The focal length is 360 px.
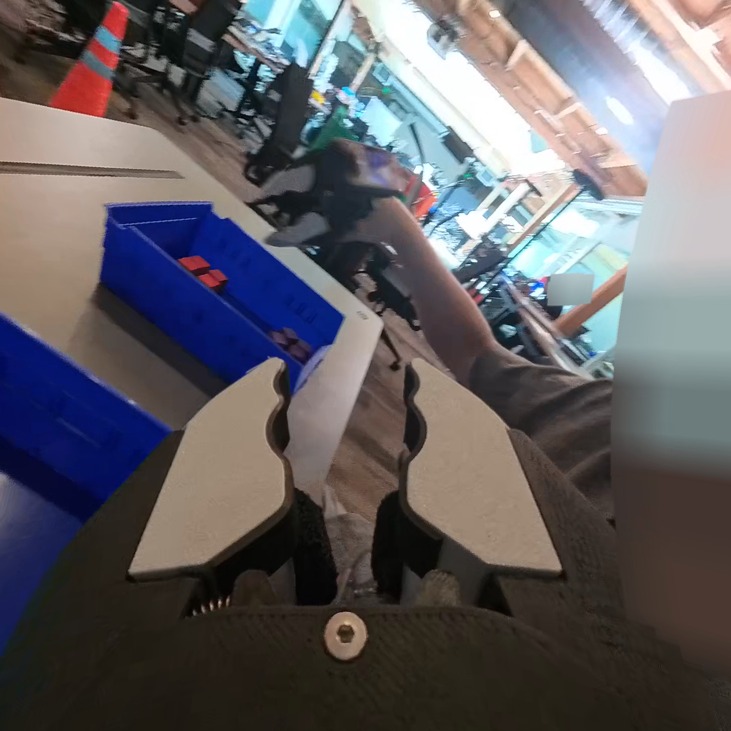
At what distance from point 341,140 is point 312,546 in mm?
359

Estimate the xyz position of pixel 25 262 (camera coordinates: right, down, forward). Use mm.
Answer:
(-385, -115, 397)

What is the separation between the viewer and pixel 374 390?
2268 mm

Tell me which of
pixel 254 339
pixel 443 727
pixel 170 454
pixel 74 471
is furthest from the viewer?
pixel 254 339

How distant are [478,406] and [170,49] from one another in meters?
4.224

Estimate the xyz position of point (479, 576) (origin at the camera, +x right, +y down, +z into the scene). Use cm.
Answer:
(2.0, 3.7, 6.1)

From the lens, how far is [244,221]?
0.889m

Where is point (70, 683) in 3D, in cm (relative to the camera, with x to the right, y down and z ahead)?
(-4.0, 4.3, 4.3)

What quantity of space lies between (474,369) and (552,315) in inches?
181.50

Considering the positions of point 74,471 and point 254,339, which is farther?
point 254,339

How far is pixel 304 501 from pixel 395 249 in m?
0.356

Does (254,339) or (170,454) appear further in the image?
(254,339)

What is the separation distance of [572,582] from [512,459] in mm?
28

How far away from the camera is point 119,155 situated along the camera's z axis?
0.707 metres

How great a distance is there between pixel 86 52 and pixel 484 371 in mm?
2302

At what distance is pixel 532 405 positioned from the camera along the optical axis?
456 millimetres

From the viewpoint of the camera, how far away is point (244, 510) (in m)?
0.068

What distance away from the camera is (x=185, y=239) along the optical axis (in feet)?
1.879

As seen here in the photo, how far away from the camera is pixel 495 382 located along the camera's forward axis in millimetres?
510

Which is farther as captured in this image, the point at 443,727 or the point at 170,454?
the point at 170,454

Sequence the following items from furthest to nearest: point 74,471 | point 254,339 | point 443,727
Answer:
point 254,339
point 74,471
point 443,727

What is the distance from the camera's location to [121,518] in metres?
0.066

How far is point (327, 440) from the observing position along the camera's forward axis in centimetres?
52.3
